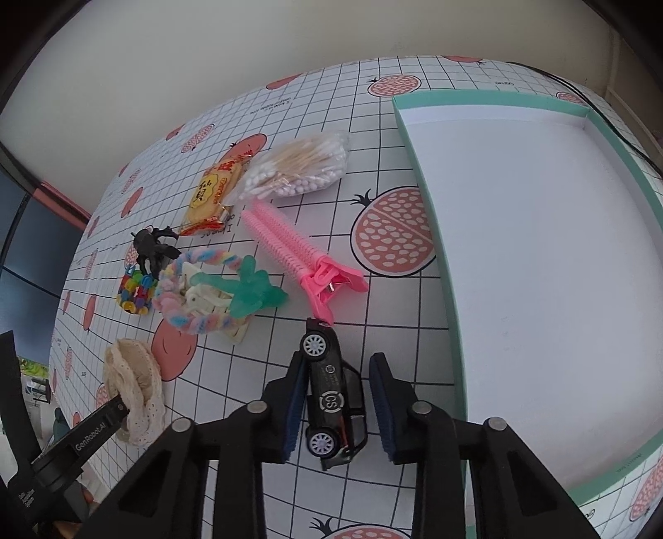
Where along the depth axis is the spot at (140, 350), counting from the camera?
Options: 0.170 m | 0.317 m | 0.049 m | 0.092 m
0.170 m

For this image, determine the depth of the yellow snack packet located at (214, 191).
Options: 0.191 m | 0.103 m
0.191 m

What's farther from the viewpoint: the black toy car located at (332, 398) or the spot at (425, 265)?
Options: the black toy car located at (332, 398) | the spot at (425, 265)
the spot at (425, 265)

